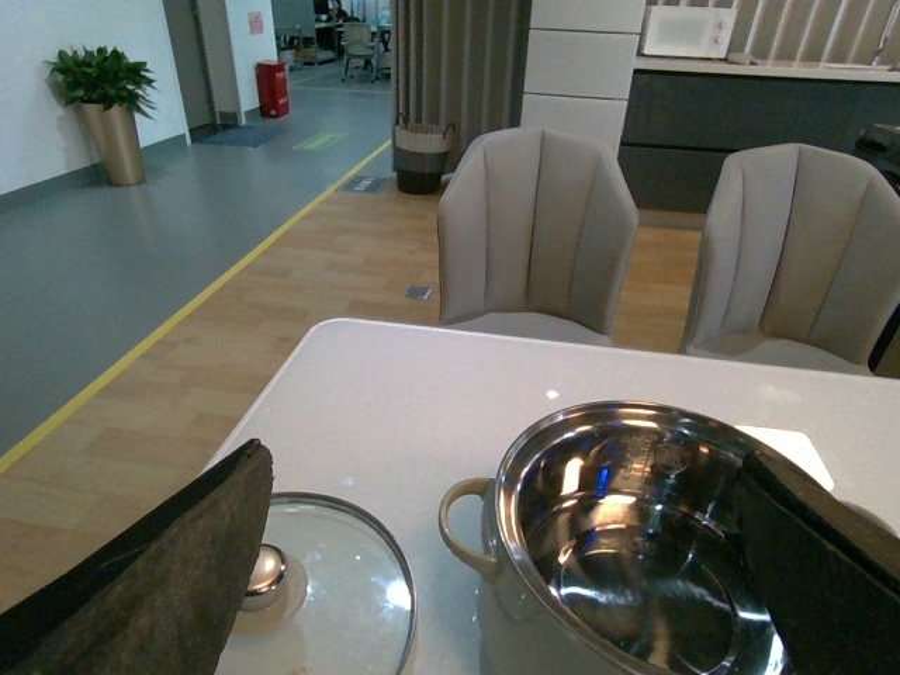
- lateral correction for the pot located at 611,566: 12.2 centimetres to the right
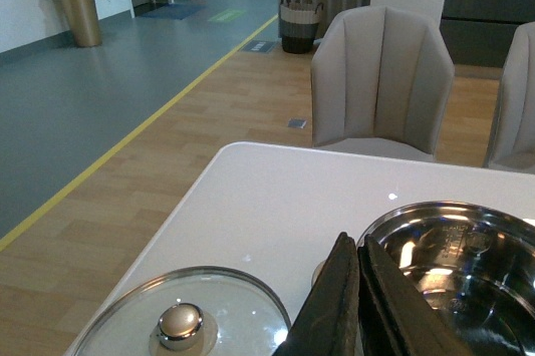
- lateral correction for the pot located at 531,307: 21.6 centimetres to the right
